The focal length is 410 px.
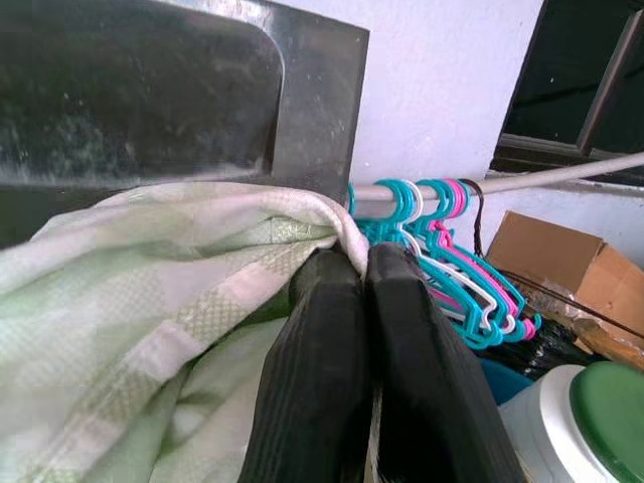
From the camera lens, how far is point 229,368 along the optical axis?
89 millimetres

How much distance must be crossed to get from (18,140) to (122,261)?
0.619 feet

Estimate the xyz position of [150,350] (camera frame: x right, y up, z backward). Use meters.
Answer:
(-0.034, -0.023, -0.079)

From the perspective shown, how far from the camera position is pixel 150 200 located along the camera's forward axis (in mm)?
103

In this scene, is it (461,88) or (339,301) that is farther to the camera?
(461,88)

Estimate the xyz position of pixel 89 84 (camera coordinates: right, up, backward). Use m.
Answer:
(-0.129, 0.083, -0.224)

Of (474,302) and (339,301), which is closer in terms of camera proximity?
(339,301)

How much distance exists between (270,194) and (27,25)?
201mm

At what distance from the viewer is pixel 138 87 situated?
0.232m

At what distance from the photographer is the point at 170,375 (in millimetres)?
82

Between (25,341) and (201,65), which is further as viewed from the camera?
(201,65)

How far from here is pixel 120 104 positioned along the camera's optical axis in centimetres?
23.2

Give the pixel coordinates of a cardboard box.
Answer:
(553, 262)

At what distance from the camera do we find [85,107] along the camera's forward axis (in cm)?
22.7

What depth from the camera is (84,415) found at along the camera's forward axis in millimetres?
77

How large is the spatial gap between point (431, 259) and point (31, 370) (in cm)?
38.0

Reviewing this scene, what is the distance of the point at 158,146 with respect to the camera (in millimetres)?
247

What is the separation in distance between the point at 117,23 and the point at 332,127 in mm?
139

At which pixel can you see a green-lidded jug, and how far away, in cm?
(594, 413), 30.4 cm

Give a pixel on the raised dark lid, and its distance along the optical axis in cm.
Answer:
(132, 92), 23.2 cm
